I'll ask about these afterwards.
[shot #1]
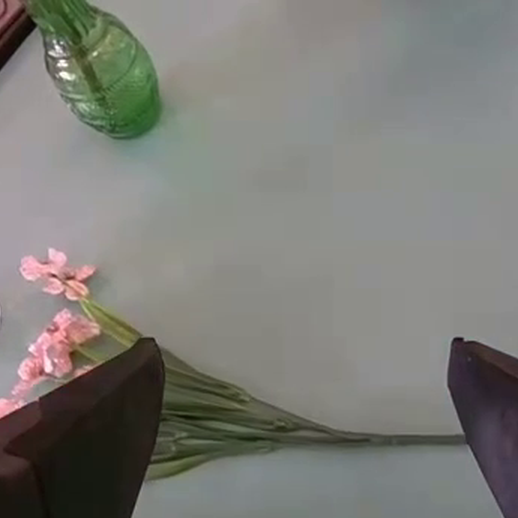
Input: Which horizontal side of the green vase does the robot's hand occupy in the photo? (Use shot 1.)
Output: Right.
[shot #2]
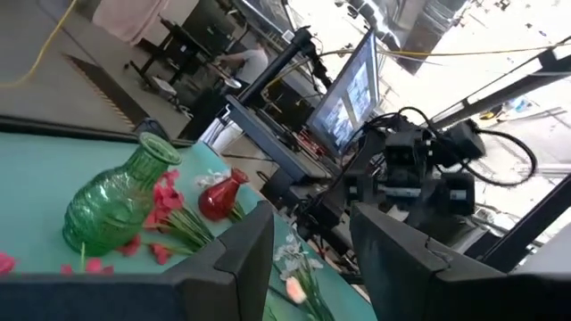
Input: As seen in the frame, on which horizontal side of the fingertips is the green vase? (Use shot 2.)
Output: Left.
